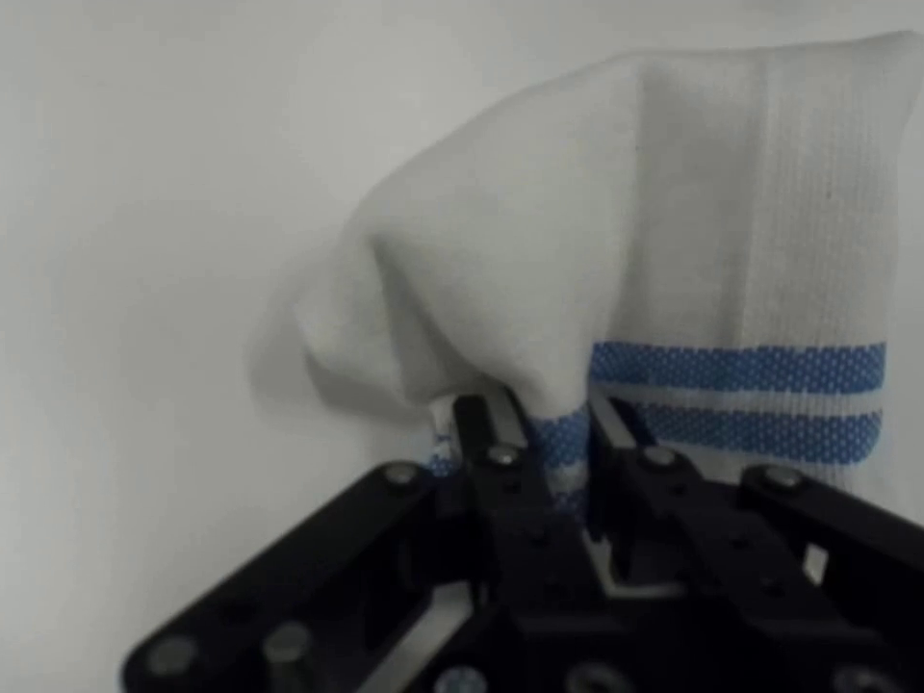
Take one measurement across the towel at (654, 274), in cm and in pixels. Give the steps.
Physical size ~ 12.2 cm
Opposite edges: (305, 293), (894, 261)
Apparent size = sqrt((894 - 305)**2 + (293 - 261)**2) = 590 px
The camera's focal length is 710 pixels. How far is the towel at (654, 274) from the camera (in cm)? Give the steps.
Depth = focal length * physical size / apparent size = 710 * 12.2 / 590 = 14.7 cm
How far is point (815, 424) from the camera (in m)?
0.14
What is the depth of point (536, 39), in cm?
18.9
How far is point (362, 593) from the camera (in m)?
0.10
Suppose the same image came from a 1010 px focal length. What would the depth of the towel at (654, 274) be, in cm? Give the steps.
Depth = focal length * physical size / apparent size = 1010 * 12.2 / 590 = 20.9 cm
